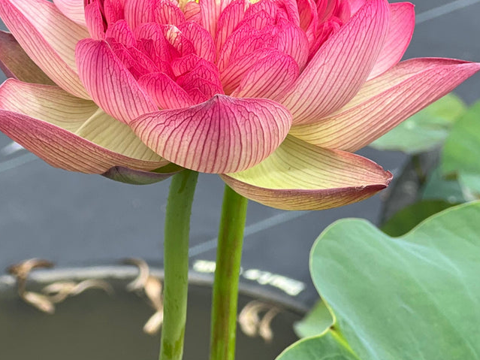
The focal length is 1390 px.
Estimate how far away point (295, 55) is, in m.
0.472
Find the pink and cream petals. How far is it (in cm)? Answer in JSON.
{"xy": [207, 62], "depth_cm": 46.4}
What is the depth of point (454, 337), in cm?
57.5
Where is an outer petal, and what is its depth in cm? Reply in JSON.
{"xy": [387, 101], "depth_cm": 48.1}
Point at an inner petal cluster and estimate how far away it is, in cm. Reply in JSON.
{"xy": [214, 13], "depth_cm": 47.0}
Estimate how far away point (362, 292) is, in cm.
59.9
